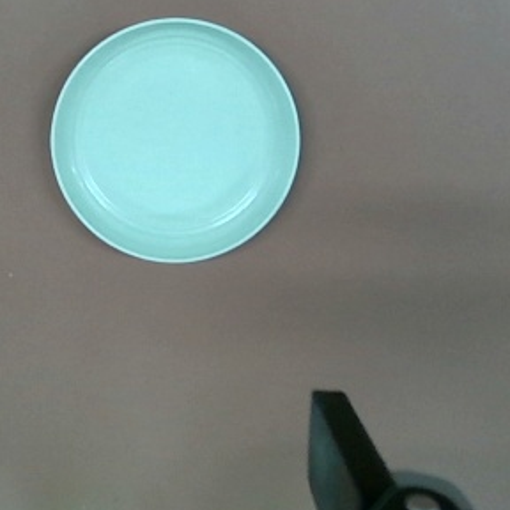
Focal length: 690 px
Query: From this photo, how wide is the blue plate? Report lengths in cm.
Result: 19.7 cm.
